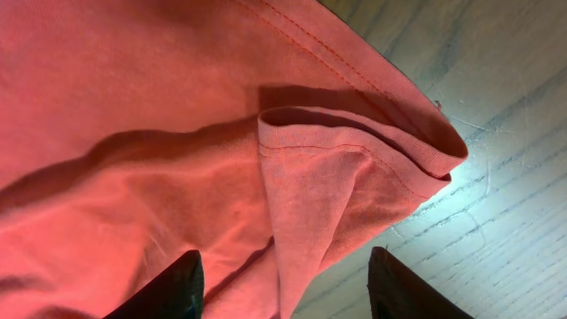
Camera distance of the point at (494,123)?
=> roughly 152 millimeters
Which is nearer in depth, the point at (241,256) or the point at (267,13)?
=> the point at (267,13)
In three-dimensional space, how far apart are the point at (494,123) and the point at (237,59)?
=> roughly 125 millimeters
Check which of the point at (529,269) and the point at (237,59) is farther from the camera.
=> the point at (529,269)
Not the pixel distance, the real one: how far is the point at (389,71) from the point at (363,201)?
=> roughly 64 millimeters
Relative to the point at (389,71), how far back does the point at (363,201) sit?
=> roughly 21 millimeters
